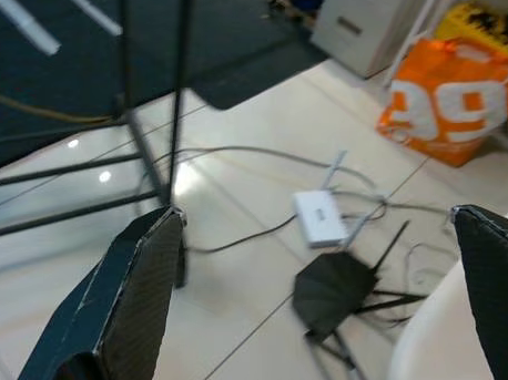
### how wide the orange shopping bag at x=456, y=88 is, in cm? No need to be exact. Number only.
33

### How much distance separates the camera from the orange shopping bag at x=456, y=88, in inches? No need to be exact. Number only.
48

